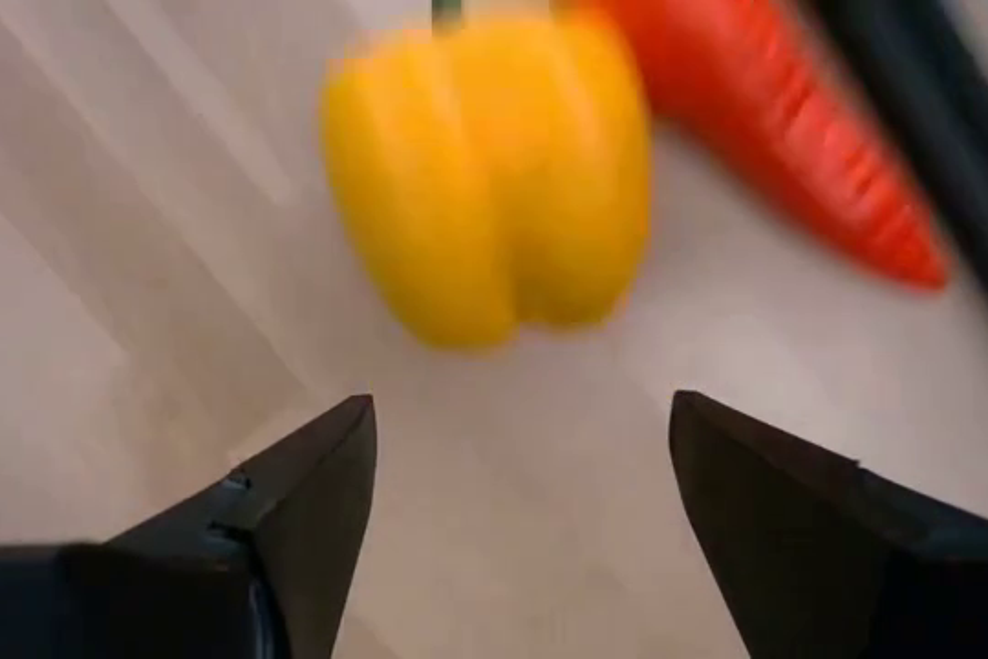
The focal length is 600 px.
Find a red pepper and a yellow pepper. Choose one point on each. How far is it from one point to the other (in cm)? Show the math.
Red pepper: at (723, 57), depth ≈ 13.7 cm
Yellow pepper: at (487, 147), depth ≈ 11.8 cm
Gap in the image plane ≈ 6.2 cm
Depth gap = 13.7 − 11.8 = 1.9 cm
Straight-line distance = √(gap in the image plane² + depth gap²) = √(6.2² + 1.9²) = 6.5 cm
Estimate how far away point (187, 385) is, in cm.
21.7
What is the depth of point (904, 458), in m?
0.187
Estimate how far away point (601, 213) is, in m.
0.118
